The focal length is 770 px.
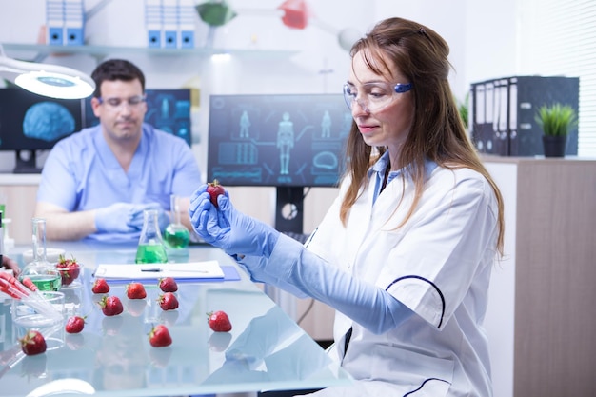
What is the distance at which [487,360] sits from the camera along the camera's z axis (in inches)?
65.6

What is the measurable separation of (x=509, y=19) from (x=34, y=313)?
3117mm

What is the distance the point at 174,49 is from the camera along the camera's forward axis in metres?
4.36

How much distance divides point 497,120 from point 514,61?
0.82m

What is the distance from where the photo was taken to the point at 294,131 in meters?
2.79

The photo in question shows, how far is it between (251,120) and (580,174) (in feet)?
4.12

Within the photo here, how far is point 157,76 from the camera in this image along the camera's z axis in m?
4.53

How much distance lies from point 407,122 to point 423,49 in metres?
0.16

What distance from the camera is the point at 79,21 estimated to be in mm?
4215

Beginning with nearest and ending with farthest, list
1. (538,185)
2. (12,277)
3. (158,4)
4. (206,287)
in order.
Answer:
(12,277)
(206,287)
(538,185)
(158,4)

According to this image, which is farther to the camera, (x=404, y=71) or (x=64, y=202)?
(x=64, y=202)

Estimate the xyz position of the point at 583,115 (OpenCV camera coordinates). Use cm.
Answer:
(129, -38, 348)

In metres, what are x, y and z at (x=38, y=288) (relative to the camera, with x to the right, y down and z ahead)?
(-0.57, 0.20, 1.68)

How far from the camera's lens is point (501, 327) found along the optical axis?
3.00 metres

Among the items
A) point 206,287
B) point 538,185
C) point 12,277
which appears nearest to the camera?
point 12,277

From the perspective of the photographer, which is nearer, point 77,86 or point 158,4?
point 77,86

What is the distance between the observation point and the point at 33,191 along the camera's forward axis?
3.96 meters

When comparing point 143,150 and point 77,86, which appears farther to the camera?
point 143,150

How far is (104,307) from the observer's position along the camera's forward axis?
152 centimetres

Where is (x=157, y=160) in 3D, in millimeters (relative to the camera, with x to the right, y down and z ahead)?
(-604, -164, 3299)

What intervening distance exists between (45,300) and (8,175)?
272cm

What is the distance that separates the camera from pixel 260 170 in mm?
2793

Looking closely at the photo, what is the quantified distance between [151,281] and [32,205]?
7.53 feet
